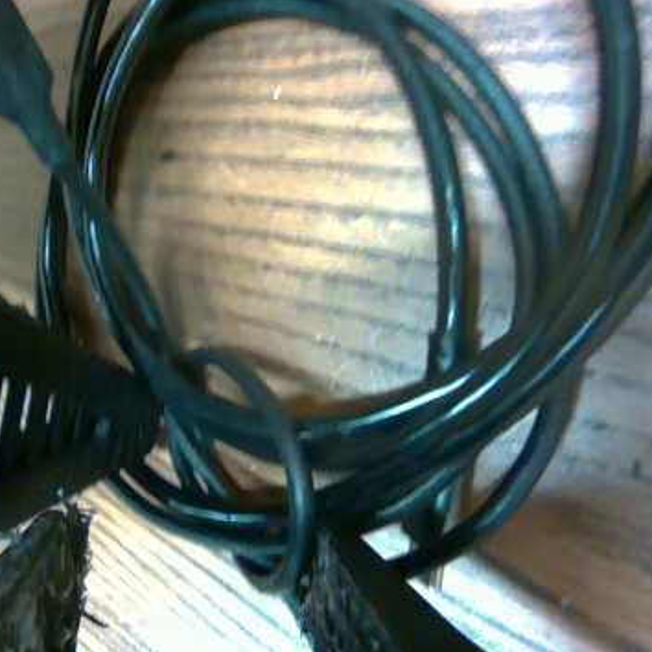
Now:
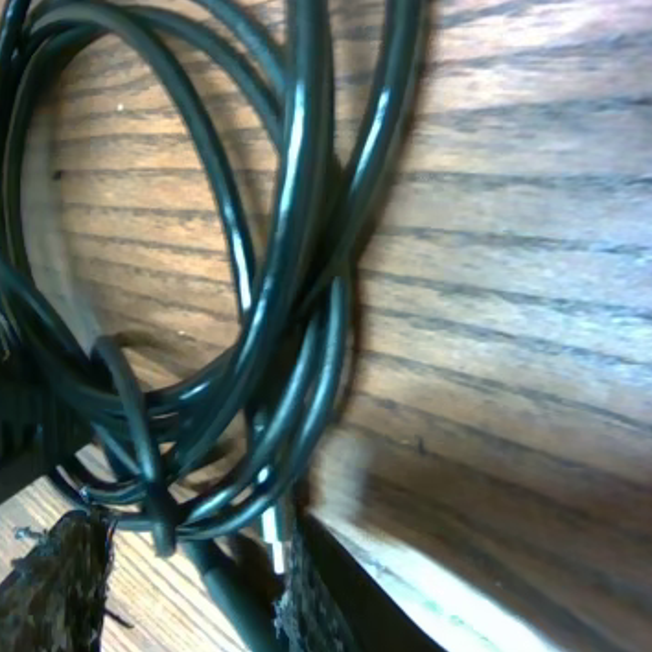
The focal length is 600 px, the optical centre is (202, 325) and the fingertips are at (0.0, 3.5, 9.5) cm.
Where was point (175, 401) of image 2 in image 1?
[332, 426]
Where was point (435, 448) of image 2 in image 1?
out of view
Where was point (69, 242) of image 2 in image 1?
[168, 229]
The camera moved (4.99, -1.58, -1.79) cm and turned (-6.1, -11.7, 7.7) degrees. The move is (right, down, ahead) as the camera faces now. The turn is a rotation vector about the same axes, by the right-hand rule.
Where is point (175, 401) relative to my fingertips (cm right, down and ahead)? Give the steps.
Same point in image 1: (332, 426)
Lens distortion: small
Corrected for the turn = (332, 426) rotated by (6.1, 11.7, -7.7) degrees = (475, 338)
Shift in x = 475 - 175 = 300 px
Pixels from centre = 475 - 202 = 273 px
Depth = (focal length · move right - pixels from centre · move ahead) / shift = (600 · 4.99 - 273 · (-1.79)) / 300 = (2994 - (-488.67)) / 300 = 3482.67 / 300 = 11.6 cm
Right of the camera = (x - centre x) · depth / focal length = (175 - 202) · 11.6 / 600 = -0.5 cm
Down from the camera = (y - centre y) · depth / focal length = (401 - 325) · 11.6 / 600 = 1.5 cm
Offset = (right, down, depth) - fingertips = (-0.5, 1.5, 11.6) - (0.0, 3.5, 9.5) = (-0.5, -2.0, 2.1) cm
Between the fingers? no
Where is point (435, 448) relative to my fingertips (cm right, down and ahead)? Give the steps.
Same point in image 1: out of view, so can't triangulate
Depth by eye ≈ 9.1 cm
Right of the camera = (x - centre x) · depth / focal length = (435 - 202) · 9.1 / 600 = 3.5 cm
Down from the camera = (y - centre y) · depth / focal length = (448 - 325) · 9.1 / 600 = 1.9 cm
Offset = (right, down, depth) - fingertips = (3.5, 1.9, 9.1) - (0.0, 3.5, 9.5) = (3.5, -1.6, -0.4) cm
Between the fingers? maybe
